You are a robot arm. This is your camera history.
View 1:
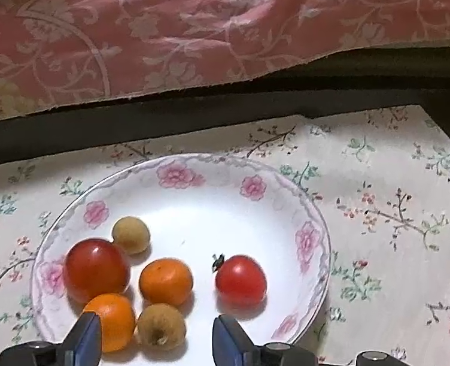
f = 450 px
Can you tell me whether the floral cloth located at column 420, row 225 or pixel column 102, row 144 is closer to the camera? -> The nearer one is the floral cloth located at column 420, row 225.
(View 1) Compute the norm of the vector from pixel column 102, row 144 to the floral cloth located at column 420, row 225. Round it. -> About 0.27 metres.
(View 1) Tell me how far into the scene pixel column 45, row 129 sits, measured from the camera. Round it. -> Maybe 0.37 metres.
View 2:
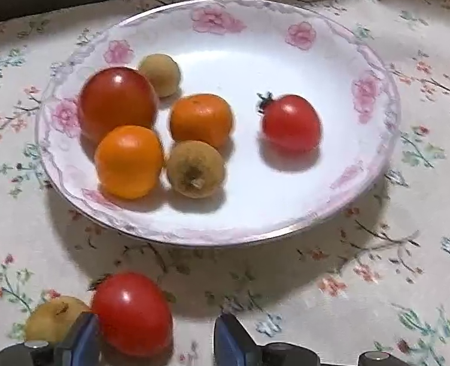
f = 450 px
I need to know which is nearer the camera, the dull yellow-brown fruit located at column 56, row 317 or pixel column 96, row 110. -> Looks like the dull yellow-brown fruit located at column 56, row 317.
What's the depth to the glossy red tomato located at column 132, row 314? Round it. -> The camera is 0.15 metres from the glossy red tomato located at column 132, row 314.
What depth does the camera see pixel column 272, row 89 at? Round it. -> 0.25 metres.
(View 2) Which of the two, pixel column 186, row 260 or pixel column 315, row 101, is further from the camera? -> Pixel column 315, row 101 sits farther back.
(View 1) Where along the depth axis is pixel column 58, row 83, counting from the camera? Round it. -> Around 0.35 metres.
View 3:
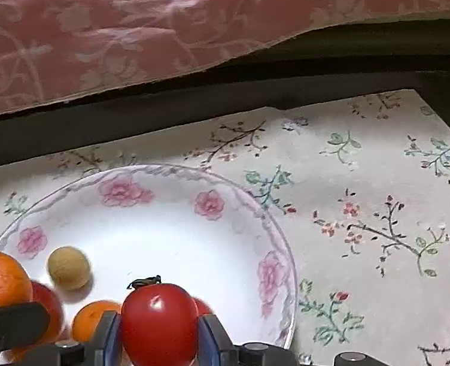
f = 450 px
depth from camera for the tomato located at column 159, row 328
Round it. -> Its depth is about 0.13 metres.
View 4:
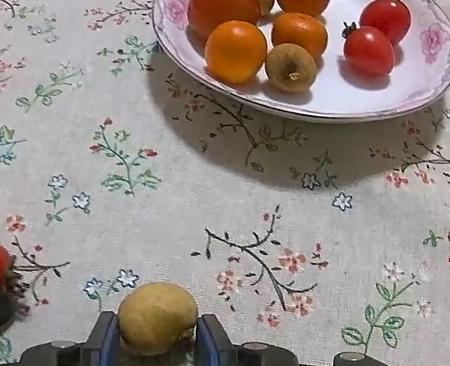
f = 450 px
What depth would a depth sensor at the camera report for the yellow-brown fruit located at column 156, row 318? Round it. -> The yellow-brown fruit located at column 156, row 318 sits about 0.13 metres away.
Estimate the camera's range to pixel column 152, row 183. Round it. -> The depth is 0.21 metres.
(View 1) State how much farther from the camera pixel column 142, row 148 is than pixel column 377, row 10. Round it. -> 0.06 metres.
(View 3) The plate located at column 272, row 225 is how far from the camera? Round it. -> Close to 0.22 metres.
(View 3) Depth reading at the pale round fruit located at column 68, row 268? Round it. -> Looks like 0.23 metres.
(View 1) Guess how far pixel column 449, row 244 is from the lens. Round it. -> Estimated at 0.28 metres.
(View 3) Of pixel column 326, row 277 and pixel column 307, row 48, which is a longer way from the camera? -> I'd go with pixel column 307, row 48.
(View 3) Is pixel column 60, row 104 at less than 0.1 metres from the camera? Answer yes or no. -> No
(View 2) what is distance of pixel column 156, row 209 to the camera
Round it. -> That's 0.20 metres.
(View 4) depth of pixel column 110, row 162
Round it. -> Pixel column 110, row 162 sits about 0.22 metres away.
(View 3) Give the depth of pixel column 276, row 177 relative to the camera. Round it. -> 0.28 metres, roughly.
